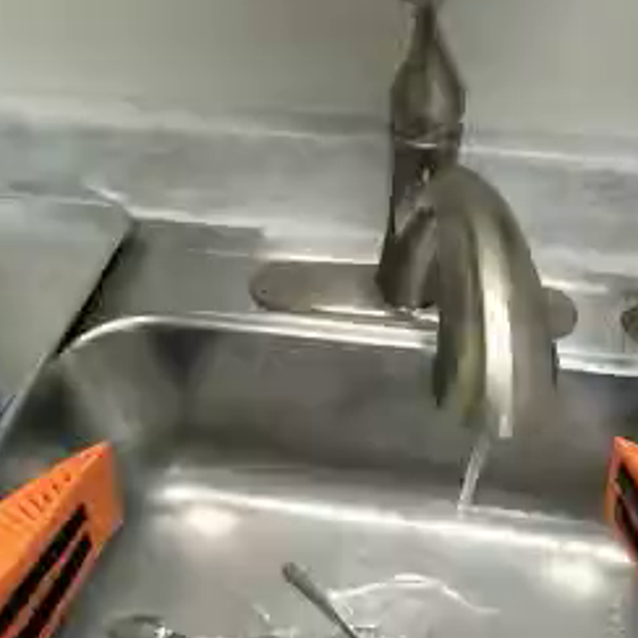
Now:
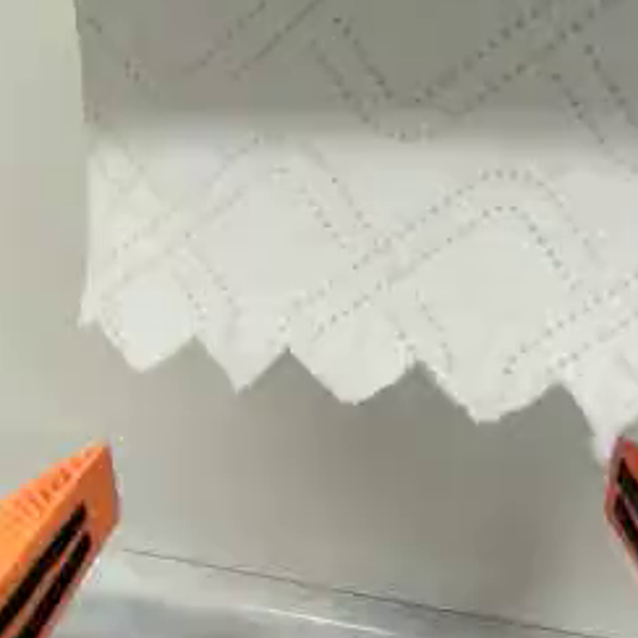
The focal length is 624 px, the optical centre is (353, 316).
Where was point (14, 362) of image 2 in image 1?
out of view
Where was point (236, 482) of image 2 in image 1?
out of view
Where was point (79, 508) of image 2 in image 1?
on the gripper
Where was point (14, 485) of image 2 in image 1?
out of view
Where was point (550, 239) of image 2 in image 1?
out of view
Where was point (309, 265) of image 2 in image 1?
out of view
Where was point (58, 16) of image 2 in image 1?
out of view
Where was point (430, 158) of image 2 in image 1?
out of view
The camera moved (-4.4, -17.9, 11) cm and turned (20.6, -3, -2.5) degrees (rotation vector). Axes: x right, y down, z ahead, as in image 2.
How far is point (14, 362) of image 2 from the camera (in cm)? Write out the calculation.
Same point in image 1: out of view, so can't triangulate
Depth by eye ≈ 40.7 cm
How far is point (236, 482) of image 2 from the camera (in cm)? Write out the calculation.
Same point in image 1: out of view, so can't triangulate
Depth by eye ≈ 41.7 cm
